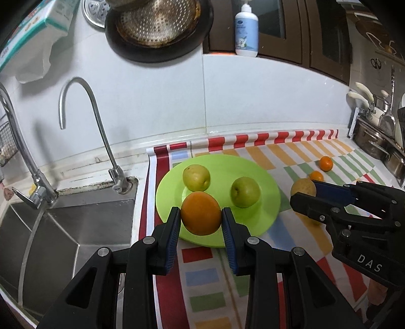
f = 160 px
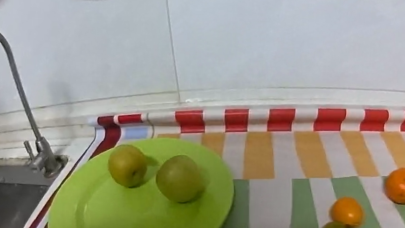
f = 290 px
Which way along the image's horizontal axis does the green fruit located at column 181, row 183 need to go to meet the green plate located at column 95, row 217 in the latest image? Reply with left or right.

left

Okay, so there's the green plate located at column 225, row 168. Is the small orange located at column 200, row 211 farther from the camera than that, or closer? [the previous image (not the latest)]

closer

